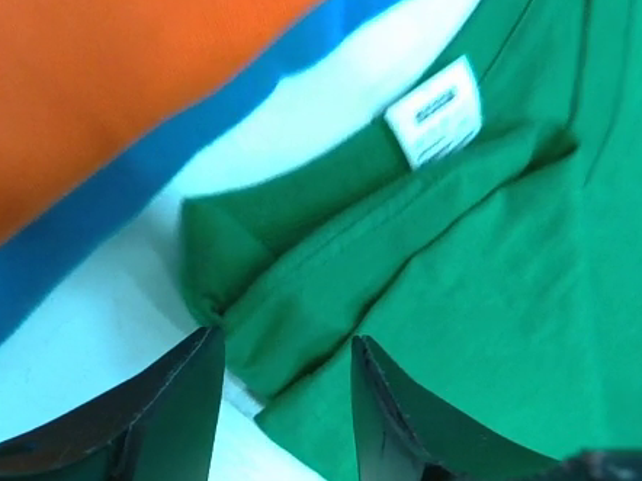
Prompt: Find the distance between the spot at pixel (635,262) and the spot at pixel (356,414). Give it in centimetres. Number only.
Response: 18.4

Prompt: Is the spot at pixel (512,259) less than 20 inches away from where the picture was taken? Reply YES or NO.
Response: YES

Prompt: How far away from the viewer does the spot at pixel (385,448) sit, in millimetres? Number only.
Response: 82

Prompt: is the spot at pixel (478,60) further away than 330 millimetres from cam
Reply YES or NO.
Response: NO

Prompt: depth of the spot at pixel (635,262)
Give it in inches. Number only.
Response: 9.9

